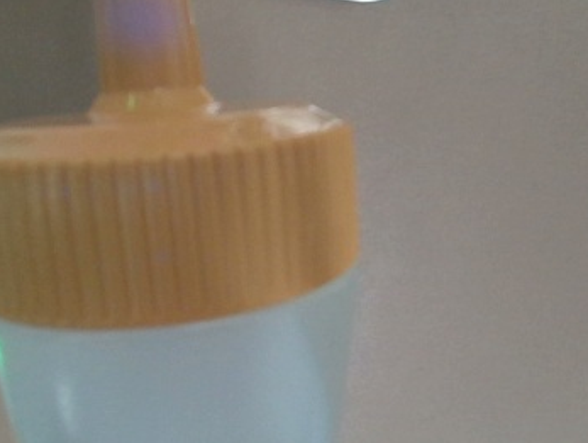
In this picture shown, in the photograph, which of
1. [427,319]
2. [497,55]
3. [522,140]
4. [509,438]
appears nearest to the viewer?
[497,55]

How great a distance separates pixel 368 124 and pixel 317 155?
0.105 ft

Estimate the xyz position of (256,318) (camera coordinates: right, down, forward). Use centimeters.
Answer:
(-0.7, 1.7, 11.6)

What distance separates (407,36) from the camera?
10.19 inches

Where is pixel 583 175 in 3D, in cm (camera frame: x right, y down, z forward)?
(13.0, -2.0, 29.8)

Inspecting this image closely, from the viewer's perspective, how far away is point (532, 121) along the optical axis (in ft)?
0.922

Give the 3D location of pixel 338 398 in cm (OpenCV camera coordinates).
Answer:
(2.2, 8.8, 32.3)

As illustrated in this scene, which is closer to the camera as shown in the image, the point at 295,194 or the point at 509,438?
the point at 295,194

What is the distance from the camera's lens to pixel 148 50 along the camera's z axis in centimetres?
23.5

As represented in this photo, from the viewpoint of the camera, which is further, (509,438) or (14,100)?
(509,438)

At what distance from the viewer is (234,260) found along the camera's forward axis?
9.8cm

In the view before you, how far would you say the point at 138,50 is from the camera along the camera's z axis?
235mm

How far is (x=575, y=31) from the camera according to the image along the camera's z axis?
0.259 meters

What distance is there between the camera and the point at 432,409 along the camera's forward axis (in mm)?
392

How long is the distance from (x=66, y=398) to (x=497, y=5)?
22.1cm

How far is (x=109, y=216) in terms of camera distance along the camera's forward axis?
8.6 cm

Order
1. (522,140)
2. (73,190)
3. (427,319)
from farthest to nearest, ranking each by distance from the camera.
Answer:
1. (427,319)
2. (522,140)
3. (73,190)

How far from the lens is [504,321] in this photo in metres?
0.350

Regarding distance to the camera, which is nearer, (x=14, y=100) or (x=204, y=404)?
(x=204, y=404)

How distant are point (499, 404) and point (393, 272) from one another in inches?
5.12

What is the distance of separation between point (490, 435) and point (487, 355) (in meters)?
0.076

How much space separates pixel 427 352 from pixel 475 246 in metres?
0.075

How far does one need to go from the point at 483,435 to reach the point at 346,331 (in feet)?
0.469
